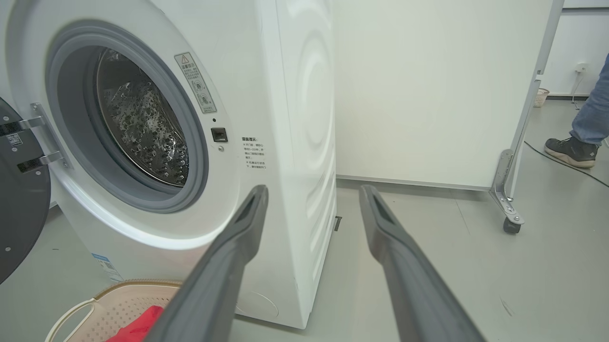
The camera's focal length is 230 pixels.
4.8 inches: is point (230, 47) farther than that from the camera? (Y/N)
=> Y
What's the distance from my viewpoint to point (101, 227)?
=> Roughly 53.0 centimetres.
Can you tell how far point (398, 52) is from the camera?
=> Looks like 73.6 centimetres.
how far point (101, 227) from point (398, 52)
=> That's roughly 96.8 centimetres.
